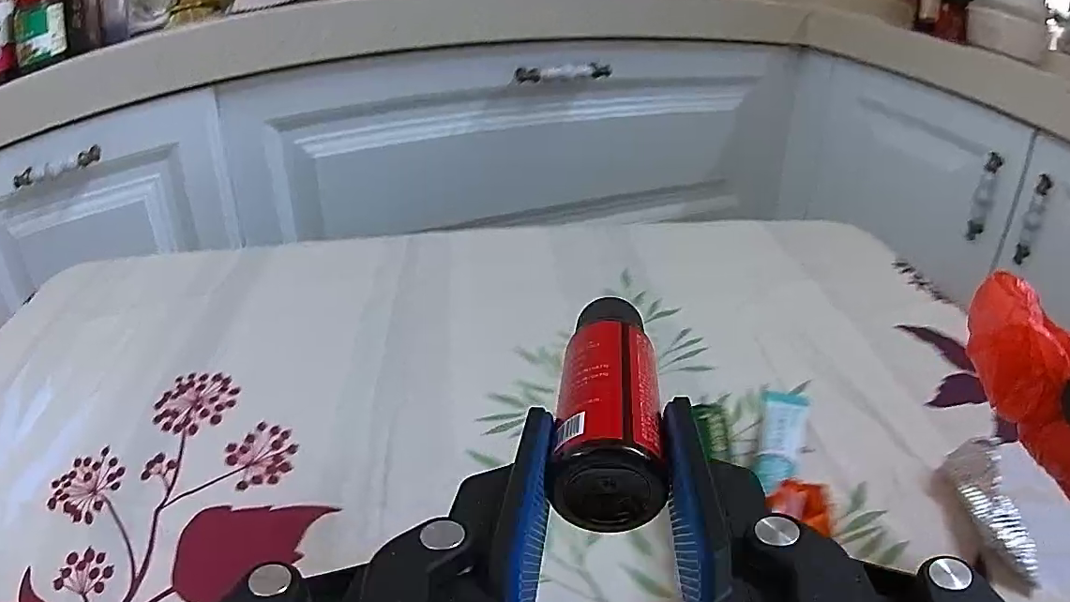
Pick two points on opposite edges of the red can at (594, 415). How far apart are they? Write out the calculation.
True size ~ 2.1 cm
Opposite edges: (556, 420), (659, 409)
Size in the image = sqrt((659 - 556)**2 + (420 - 409)**2) = 104 px
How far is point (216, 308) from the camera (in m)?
0.33
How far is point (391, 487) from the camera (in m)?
0.23
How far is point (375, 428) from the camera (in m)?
0.26
